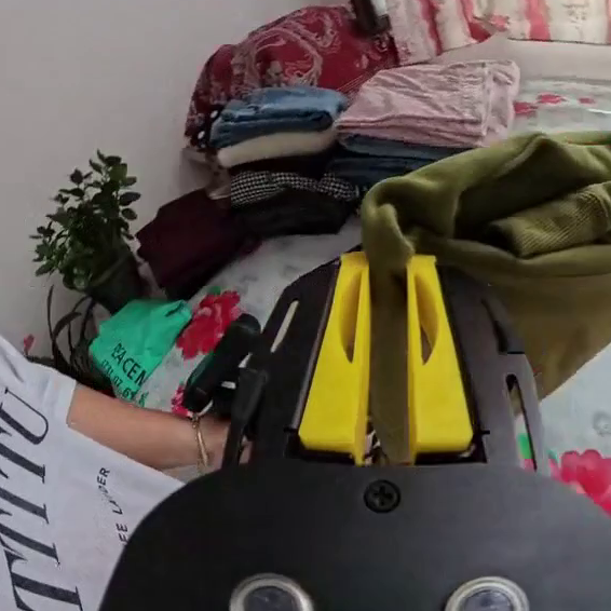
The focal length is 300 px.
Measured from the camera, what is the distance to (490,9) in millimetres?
1046

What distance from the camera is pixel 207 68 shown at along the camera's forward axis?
1462 mm

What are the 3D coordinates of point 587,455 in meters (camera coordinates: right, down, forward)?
(0.452, 0.282, 0.335)

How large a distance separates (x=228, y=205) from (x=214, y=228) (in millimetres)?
139

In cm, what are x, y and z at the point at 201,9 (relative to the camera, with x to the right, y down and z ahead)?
(-80.7, -182.6, 132.1)

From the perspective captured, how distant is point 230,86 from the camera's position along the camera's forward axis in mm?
1383

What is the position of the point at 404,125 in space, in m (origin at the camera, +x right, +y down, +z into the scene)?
(0.241, -0.461, 0.659)

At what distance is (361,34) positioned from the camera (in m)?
1.348

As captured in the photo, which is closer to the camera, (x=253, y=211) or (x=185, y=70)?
(x=253, y=211)

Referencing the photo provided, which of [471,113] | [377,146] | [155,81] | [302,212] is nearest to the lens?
[471,113]

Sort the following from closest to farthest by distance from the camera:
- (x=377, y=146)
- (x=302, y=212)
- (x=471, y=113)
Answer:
(x=471, y=113) → (x=377, y=146) → (x=302, y=212)

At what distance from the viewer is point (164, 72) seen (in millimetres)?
1424

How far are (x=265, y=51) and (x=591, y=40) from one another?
6.350 feet

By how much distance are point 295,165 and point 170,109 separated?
126.3 centimetres

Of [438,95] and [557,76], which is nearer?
[438,95]

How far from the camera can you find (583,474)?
32.0cm

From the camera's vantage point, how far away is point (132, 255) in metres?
1.256

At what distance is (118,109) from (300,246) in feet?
4.677

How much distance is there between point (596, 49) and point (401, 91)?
66.16 inches

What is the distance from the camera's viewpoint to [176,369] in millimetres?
947

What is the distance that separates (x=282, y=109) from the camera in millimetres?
810

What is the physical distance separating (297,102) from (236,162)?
11.38 inches

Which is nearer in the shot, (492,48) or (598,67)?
(598,67)
